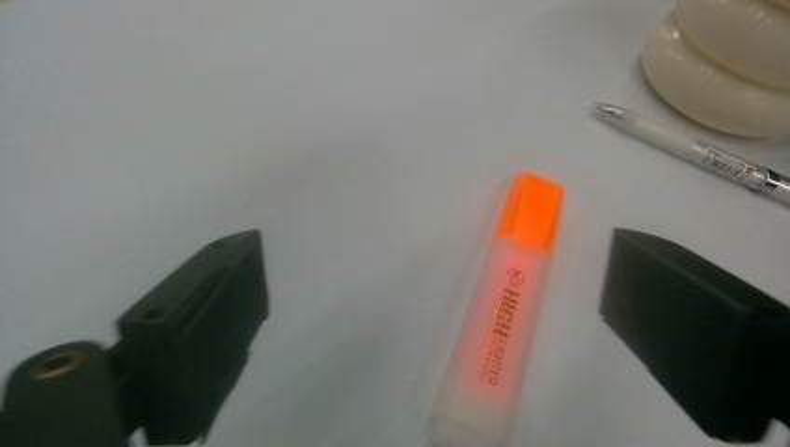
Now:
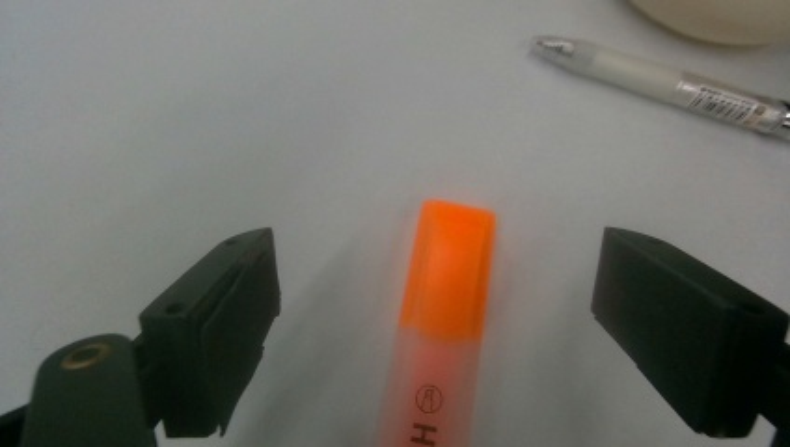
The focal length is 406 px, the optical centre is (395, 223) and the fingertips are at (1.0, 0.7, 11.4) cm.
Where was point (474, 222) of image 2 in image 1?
[551, 189]
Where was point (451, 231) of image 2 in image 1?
[537, 189]
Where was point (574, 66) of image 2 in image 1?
[622, 125]
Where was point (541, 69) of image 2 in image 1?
[598, 125]
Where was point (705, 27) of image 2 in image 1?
[712, 115]
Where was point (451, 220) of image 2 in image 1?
[537, 184]
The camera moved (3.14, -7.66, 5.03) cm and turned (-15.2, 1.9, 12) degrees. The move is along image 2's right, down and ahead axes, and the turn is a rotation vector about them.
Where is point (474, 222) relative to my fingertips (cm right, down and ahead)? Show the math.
Same point in image 1: (551, 189)
Lens distortion: small
Without the rotation = (551, 189) rotated by (15.2, -1.9, -12) degrees = (523, 44)
Shift in y = 44 - 222 = -178 px
Pixels from centre = 44 - 223 = -179 px
Depth = (focal length * move down - pixels from centre * move ahead) / shift = (406 * (-7.66) - (-179) * 5.03) / (-178) = (-3109.96 - (-900.37)) / (-178) = -2209.59 / (-178) = 12.4 cm
Right of the camera = (x - centre x) * depth / focal length = (474 - 395) * 12.4 / 406 = 2.4 cm
Down from the camera = (y - centre y) * depth / focal length = (222 - 223) * 12.4 / 406 = 0.0 cm
From the fingertips = (right, down, depth) - fingertips = (2.4, 0.0, 12.4) - (1.0, 0.7, 11.4) = (1.4, -0.7, 1.0) cm
Would the fingertips close on that exact spot? maybe
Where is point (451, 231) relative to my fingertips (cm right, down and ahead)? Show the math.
Same point in image 1: (537, 189)
Lens distortion: small
Without the rotation = (537, 189) rotated by (15.2, -1.9, -12) degrees = (509, 47)
Shift in y = 47 - 231 = -184 px
Pixels from centre = 47 - 223 = -176 px
Depth = (focal length * move down - pixels from centre * move ahead) / shift = (406 * (-7.66) - (-176) * 5.03) / (-184) = (-3109.96 - (-885.28)) / (-184) = -2224.68 / (-184) = 12.1 cm
Right of the camera = (x - centre x) * depth / focal length = (451 - 395) * 12.1 / 406 = 1.7 cm
Down from the camera = (y - centre y) * depth / focal length = (231 - 223) * 12.1 / 406 = 0.2 cm
From the fingertips = (right, down, depth) - fingertips = (1.7, 0.2, 12.1) - (1.0, 0.7, 11.4) = (0.7, -0.5, 0.7) cm
Would the fingertips close on that exact spot? maybe
